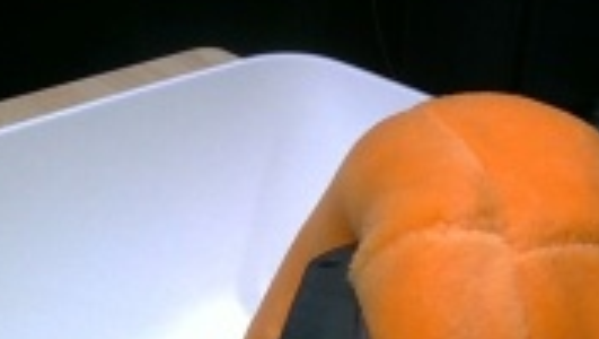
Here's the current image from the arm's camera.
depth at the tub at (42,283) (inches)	14.1
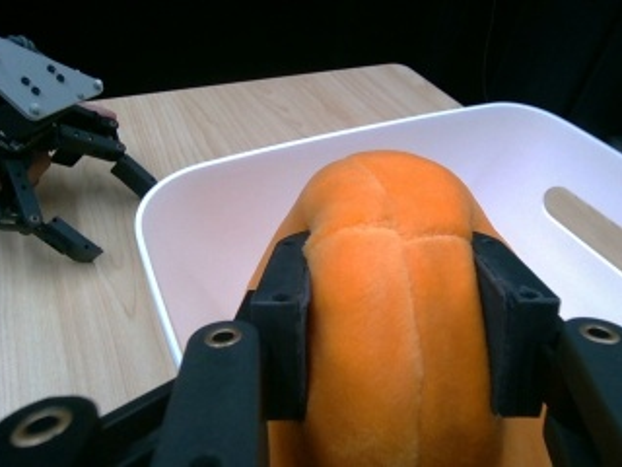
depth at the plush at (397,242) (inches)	3.2
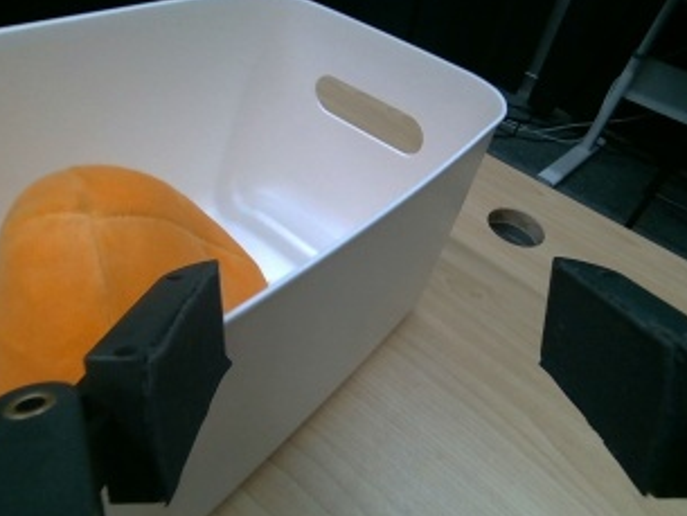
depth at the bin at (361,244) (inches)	6.2
